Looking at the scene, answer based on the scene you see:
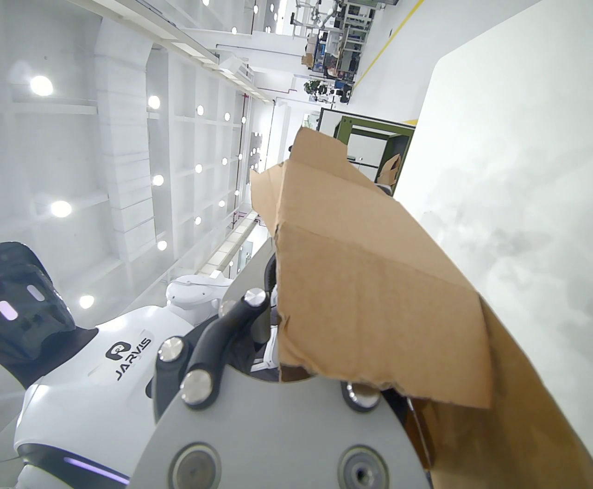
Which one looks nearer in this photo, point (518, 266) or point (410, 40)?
point (518, 266)

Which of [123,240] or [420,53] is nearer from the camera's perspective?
[420,53]

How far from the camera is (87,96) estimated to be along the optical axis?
3.472 meters

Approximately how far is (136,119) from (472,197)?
18.333ft

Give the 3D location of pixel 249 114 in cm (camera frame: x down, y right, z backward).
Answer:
(-400.4, -122.7, -720.7)

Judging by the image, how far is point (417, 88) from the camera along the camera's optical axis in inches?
71.59

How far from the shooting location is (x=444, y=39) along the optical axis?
4.828ft

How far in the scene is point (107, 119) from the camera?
3.783 metres

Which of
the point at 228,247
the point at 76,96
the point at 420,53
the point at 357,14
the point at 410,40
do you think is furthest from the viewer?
the point at 228,247

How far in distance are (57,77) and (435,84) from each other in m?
5.036

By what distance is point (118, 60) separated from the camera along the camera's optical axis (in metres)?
3.682

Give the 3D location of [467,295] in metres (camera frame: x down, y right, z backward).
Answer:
(0.021, 0.064, -0.074)

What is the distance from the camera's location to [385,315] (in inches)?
2.64

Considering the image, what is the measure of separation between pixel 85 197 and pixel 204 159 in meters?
3.134

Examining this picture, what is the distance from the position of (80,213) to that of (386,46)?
18.613 feet

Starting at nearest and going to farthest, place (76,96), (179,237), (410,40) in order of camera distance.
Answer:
(410,40) → (76,96) → (179,237)

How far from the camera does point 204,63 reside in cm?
539.0

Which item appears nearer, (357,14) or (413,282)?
(413,282)

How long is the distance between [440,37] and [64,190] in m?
5.371

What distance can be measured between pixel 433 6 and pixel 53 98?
198.09 inches

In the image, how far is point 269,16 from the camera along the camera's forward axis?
18.245ft

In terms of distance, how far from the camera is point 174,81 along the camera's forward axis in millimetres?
4924

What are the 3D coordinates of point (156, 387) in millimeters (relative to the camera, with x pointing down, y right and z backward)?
(46, -39, -64)
